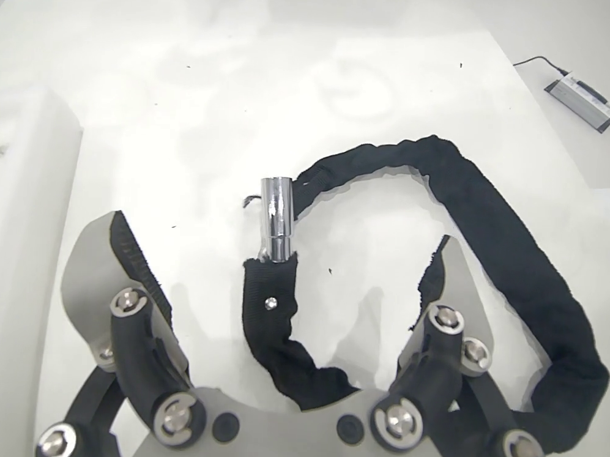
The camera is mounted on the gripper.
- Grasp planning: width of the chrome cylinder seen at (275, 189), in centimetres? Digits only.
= 1.9
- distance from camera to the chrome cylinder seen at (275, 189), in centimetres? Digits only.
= 17.1
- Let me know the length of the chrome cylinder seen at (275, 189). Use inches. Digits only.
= 1.9
